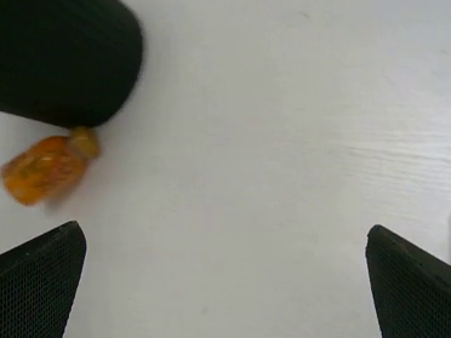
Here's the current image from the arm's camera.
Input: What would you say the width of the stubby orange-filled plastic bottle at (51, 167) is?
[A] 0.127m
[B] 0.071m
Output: [B]
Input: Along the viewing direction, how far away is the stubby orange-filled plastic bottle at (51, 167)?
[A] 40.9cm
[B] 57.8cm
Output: [B]
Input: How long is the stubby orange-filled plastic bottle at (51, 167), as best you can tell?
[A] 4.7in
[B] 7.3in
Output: [A]
